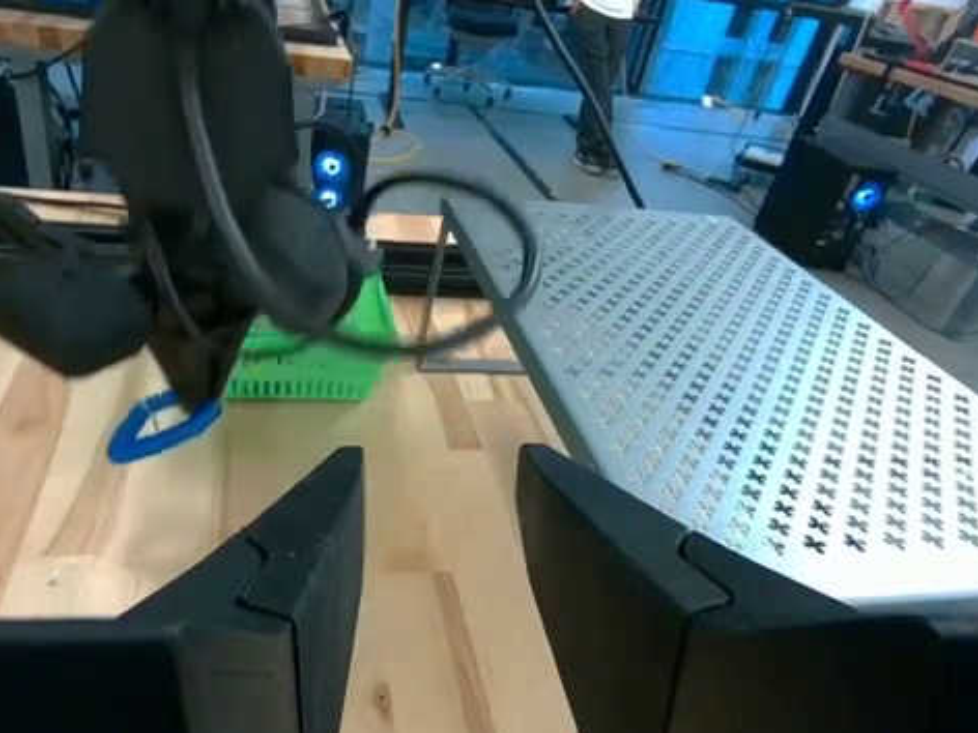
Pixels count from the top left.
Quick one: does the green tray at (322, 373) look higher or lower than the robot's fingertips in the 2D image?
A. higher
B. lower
A

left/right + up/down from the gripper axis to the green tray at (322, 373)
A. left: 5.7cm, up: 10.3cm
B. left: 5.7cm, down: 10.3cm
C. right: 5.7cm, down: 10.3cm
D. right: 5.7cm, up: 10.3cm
B

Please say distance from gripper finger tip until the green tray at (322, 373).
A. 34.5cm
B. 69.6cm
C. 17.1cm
A

